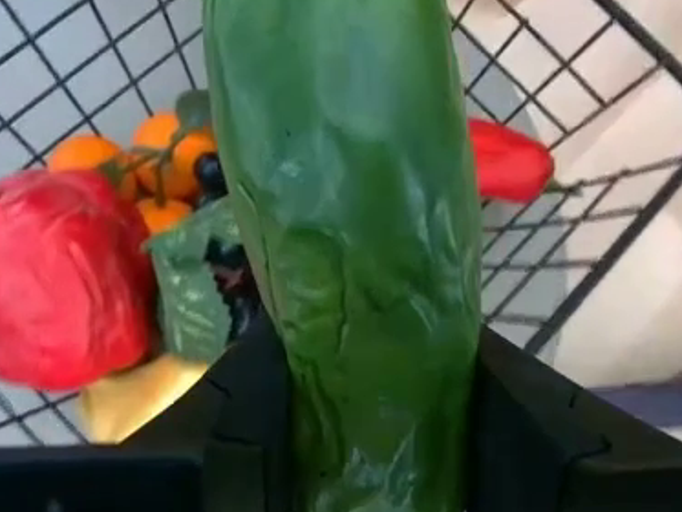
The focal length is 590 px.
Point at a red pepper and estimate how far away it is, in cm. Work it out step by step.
Pixel: (48, 280)
Opposite edges: (31, 170), (58, 391)
Apparent size = √((58 - 31)² + (391 - 170)²) = 223 px
Physical size ≈ 8.6 cm
Depth = focal length × physical size / apparent size = 590 × 8.6 / 223 = 22.8 cm
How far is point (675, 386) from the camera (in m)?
0.305
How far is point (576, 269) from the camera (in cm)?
33.9
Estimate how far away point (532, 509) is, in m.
0.065
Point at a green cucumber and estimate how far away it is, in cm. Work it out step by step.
Pixel: (339, 181)
Opposite edges: (246, 247), (479, 210)
Apparent size = √((479 - 246)² + (247 - 210)²) = 236 px
Physical size ≈ 3.2 cm
Depth = focal length × physical size / apparent size = 590 × 3.2 / 236 = 8.0 cm
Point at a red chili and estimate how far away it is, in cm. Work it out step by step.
Pixel: (512, 163)
Opposite edges: (511, 128), (511, 202)
Apparent size = 202 - 128 = 74 px
Physical size ≈ 3.7 cm
Depth = focal length × physical size / apparent size = 590 × 3.7 / 74 = 29.5 cm
